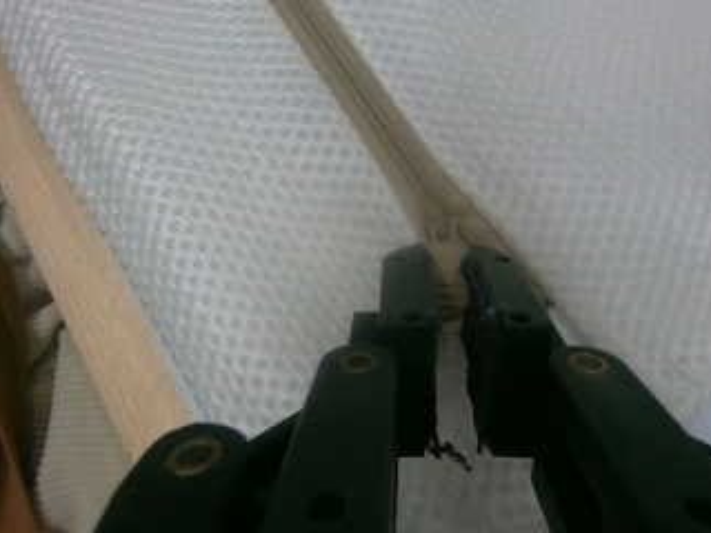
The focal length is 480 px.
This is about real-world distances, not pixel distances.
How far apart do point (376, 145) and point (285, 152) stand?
24 mm

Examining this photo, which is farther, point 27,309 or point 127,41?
point 27,309

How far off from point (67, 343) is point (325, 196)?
14.2 cm

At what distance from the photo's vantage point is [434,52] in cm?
14.6

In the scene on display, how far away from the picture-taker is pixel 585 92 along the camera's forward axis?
14.1cm

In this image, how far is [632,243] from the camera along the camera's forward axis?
10.8 cm

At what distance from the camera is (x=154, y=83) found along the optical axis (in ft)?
0.469

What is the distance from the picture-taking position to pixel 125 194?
5.44 inches

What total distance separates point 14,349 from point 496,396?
0.197m

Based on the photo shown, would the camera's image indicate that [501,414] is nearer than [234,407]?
Yes

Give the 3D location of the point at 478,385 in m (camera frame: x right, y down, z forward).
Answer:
(0.021, 0.020, 0.081)

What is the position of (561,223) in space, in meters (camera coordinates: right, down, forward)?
(0.049, -0.010, 0.111)

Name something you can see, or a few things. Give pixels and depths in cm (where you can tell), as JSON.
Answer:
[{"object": "closed zipper track", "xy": [349, 89], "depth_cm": 14.3}, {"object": "mesh", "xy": [638, 134]}]

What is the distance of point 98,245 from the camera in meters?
0.142

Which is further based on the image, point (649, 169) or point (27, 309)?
point (27, 309)

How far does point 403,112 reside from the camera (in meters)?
0.137

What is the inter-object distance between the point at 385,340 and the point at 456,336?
27mm

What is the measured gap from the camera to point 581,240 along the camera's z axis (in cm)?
10.9
